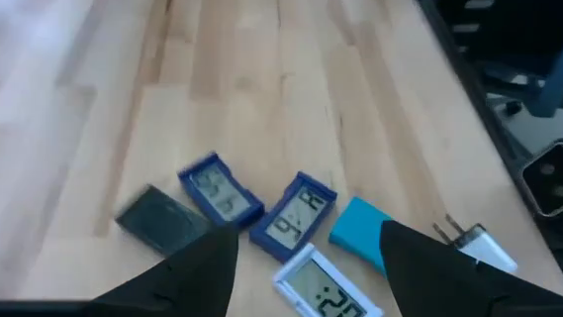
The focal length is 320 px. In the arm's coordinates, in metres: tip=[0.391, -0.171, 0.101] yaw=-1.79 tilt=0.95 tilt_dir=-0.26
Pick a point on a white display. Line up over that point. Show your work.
White display: pixel (325, 304)
Going straight down, the gripper lands at: (291, 302)
Offset right in the picture ≈ 0.020 m
Offset up in the picture ≈ -0.002 m
Picture right, in the arm's axes = (cos(yaw), sin(yaw)) = (cos(-1.79), sin(-1.79)) = (-0.217, -0.976)
Picture up, in the arm's axes = (-sin(yaw), cos(yaw)) = (0.976, -0.217)
Move = offset right · picture right + offset up · picture up = 0.020 · (-0.217, -0.976) + (-0.002) · (0.976, -0.217) = (-0.006, -0.019) m
Goal = tip + move = (0.391, -0.171) + (-0.006, -0.019) = (0.385, -0.190) m
Length of the move = √((-0.006)² + (-0.019)²) = 0.01992 m
Already lined up (within 0.02 m)? 0.01992 < 0.02, so yes
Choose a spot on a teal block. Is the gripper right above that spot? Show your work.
Teal block: pixel (361, 233)
Going straight down, the gripper lands at: (291, 302)
Offset right in the picture ≈ 0.048 m
Offset up in the picture ≈ 0.043 m
Picture right, in the arm's axes = (cos(yaw), sin(yaw)) = (cos(-1.79), sin(-1.79)) = (-0.217, -0.976)
Picture up, in the arm's axes = (-sin(yaw), cos(yaw)) = (0.976, -0.217)
Move = offset right · picture right + offset up · picture up = 0.048 · (-0.217, -0.976) + 0.043 · (0.976, -0.217) = (0.032, -0.056) m
Goal = tip + move = (0.391, -0.171) + (0.032, -0.056) = (0.423, -0.227) m
Length of the move = √(0.032² + (-0.056)²) = 0.064 m
Lined up (within 0.02 m)? 0.064 ≥ 0.02, so no
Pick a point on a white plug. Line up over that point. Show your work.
White plug: pixel (478, 247)
Going straight down, the gripper lands at: (291, 302)
Offset right in the picture ≈ 0.117 m
Offset up in the picture ≈ 0.029 m
Picture right, in the arm's axes = (cos(yaw), sin(yaw)) = (cos(-1.79), sin(-1.79)) = (-0.217, -0.976)
Picture up, in the arm's axes = (-sin(yaw), cos(yaw)) = (0.976, -0.217)
Move = offset right · picture right + offset up · picture up = 0.117 · (-0.217, -0.976) + 0.029 · (0.976, -0.217) = (0.003, -0.120) m
Goal = tip + move = (0.391, -0.171) + (0.003, -0.120) = (0.394, -0.291) m
Length of the move = √(0.003² + (-0.120)²) = 0.120 m
Already lined up (within 0.02 m)? 0.120 ≥ 0.02, so no
